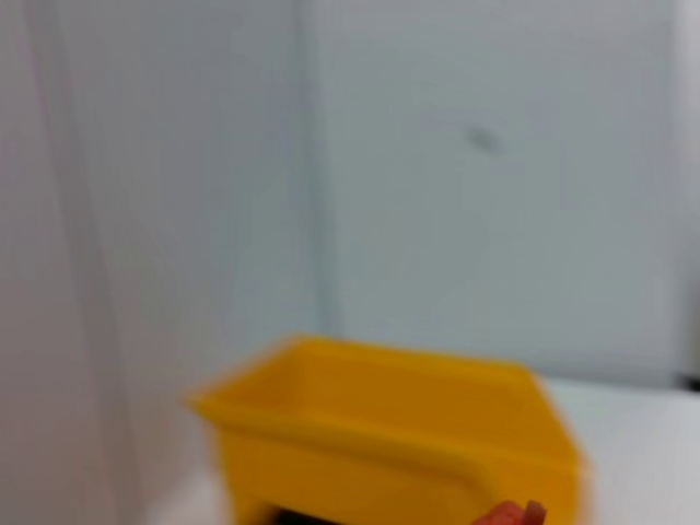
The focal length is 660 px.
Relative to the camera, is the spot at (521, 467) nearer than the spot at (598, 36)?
Yes

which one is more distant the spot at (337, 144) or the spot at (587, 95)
The spot at (337, 144)

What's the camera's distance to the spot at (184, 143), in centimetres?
52.6 cm

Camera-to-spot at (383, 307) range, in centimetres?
70.2 cm

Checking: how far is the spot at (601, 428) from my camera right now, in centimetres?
55.7 cm

